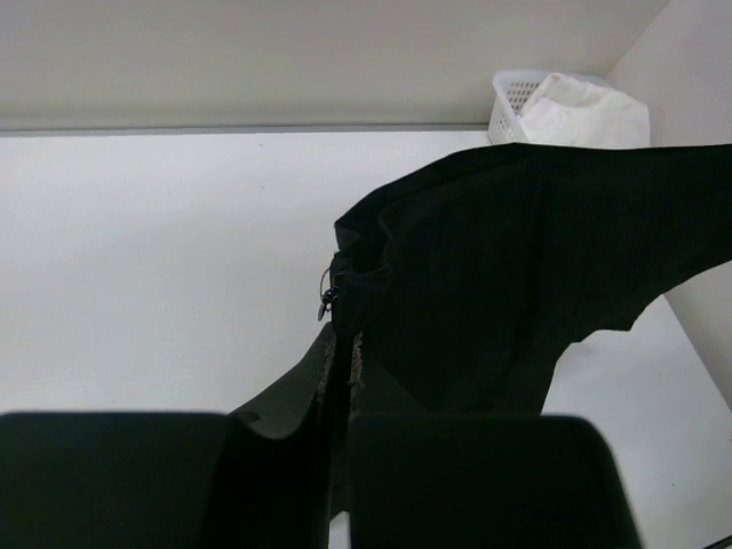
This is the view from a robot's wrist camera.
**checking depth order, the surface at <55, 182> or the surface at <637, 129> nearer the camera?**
surface at <55, 182>

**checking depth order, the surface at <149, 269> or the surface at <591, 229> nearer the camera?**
surface at <591, 229>

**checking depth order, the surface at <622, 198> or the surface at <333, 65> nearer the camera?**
surface at <622, 198>

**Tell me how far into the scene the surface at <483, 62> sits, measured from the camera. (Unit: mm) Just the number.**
715

